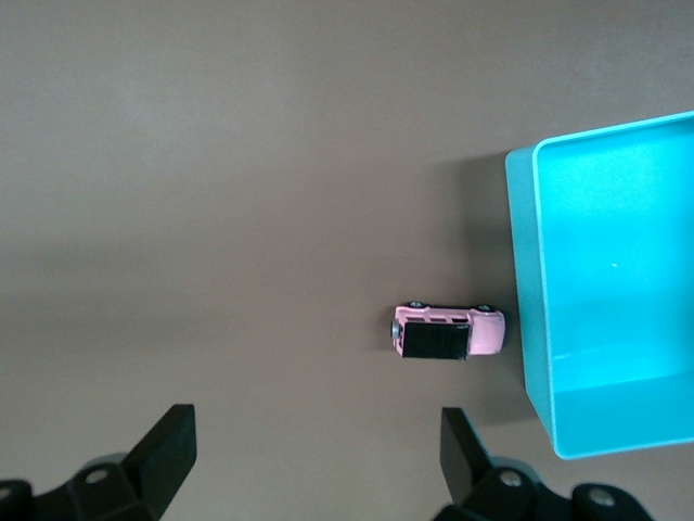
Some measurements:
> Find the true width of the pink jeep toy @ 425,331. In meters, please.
0.057 m
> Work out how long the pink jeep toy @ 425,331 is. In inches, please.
5.0 in
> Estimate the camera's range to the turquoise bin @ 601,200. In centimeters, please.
46.0 cm
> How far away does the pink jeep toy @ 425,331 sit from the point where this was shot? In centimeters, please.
45.2 cm
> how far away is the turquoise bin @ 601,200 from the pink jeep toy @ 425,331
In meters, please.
0.243 m
